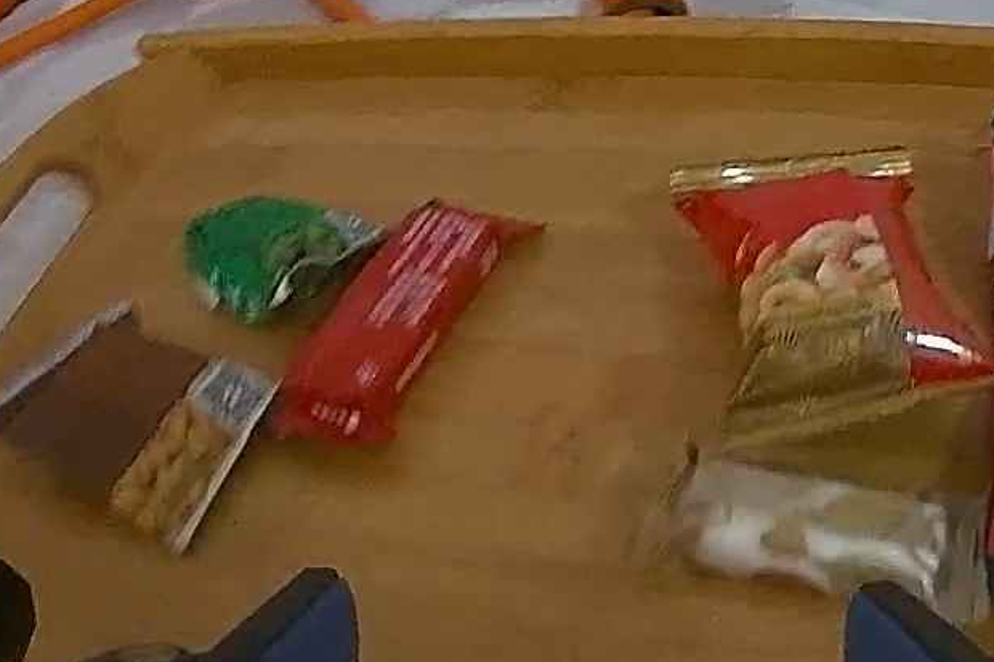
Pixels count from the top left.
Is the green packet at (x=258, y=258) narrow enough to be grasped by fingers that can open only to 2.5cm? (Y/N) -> N
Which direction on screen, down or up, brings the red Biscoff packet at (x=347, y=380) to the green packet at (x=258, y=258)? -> Up
